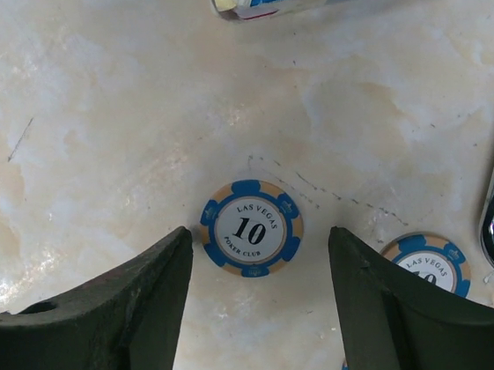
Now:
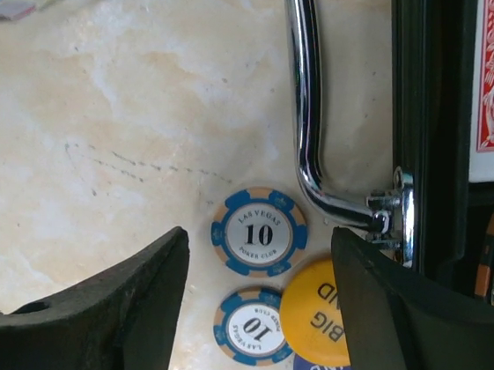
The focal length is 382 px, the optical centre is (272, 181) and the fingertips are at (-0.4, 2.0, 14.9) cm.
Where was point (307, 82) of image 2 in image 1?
out of view
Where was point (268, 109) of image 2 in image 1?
[465, 162]
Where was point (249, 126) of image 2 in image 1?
[442, 174]
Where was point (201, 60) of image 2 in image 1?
[416, 101]
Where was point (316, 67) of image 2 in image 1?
out of view
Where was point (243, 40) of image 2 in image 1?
[462, 90]
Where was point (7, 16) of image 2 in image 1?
[240, 16]
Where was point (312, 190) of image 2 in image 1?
out of view
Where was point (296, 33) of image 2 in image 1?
out of view
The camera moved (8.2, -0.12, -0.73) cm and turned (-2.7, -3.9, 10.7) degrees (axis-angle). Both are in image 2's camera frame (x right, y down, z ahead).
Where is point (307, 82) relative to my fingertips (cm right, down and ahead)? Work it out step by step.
In image 1: out of view, so can't triangulate
Depth: about 13.6 cm
Right of the camera = (x - centre x) * depth / focal length = (307 - 272) * 13.6 / 382 = 1.2 cm
Down from the camera = (y - centre y) * depth / focal length = (82 - 181) * 13.6 / 382 = -3.5 cm
Offset = (right, down, depth) - fingertips = (1.2, -3.5, 13.6) - (-0.4, 2.0, 14.9) = (1.6, -5.5, -1.3) cm
Between the fingers? no
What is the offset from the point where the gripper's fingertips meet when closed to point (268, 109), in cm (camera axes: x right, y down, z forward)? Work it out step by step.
In image 1: (465, 162)
Lens distortion: small
With the camera's turn undone = (465, 162) rotated by (2.7, 3.9, -10.7) degrees = (491, 103)
Parallax in x = 491 - 268 = 223 px
Pixels from centre = 491 - 272 = 219 px
Depth = (focal length * move right - pixels from centre * move ahead) / parallax = (382 * 8.2 - 219 * (-0.73)) / 223 = (3132.4 - (-159.87)) / 223 = 3292.27 / 223 = 14.8 cm
Right of the camera = (x - centre x) * depth / focal length = (268 - 272) * 14.8 / 382 = -0.2 cm
Down from the camera = (y - centre y) * depth / focal length = (109 - 181) * 14.8 / 382 = -2.8 cm
Offset = (right, down, depth) - fingertips = (-0.2, -2.8, 14.8) - (-0.4, 2.0, 14.9) = (0.2, -4.8, -0.1) cm
Between the fingers? no
